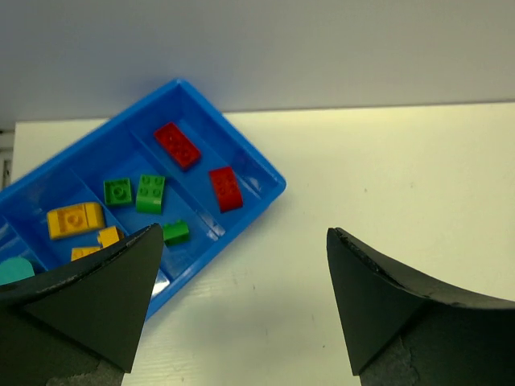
### Would nudging the red lego at 169,136 a little to the left in the camera's view make the gap between the red lego at 169,136 and the gripper smaller or larger?
[a] smaller
[b] larger
b

### If one person said the red lego at 169,136 is left of the small yellow plastic lego brick at 77,219 and another said the small yellow plastic lego brick at 77,219 is left of the red lego at 169,136, which claim would be right, the second claim or the first claim?
[a] the first claim
[b] the second claim
b

### From which side should air be blown at the blue container at 122,149 to move it toward the photo's middle, left or right?
[a] left
[b] right
a

### If the blue container at 122,149 were nudged toward the picture's centre line, which way would it travel, left or right?
[a] left
[b] right
b

